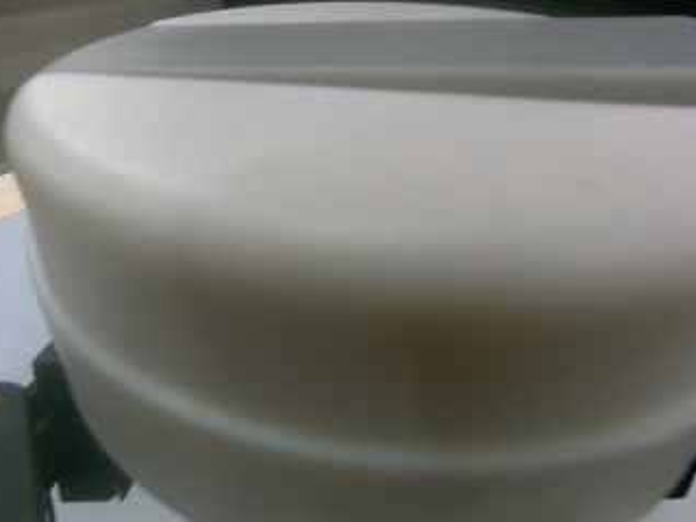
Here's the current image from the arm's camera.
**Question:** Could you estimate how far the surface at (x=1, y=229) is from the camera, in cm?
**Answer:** Roughly 23 cm

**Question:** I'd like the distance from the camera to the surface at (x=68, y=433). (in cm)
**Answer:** Roughly 7 cm

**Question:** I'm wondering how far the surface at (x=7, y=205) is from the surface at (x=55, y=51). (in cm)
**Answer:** Roughly 116 cm

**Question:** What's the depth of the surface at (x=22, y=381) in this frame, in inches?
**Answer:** Roughly 6 in

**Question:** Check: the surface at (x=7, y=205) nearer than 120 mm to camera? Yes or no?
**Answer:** No

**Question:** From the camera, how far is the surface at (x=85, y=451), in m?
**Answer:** Roughly 0.07 m

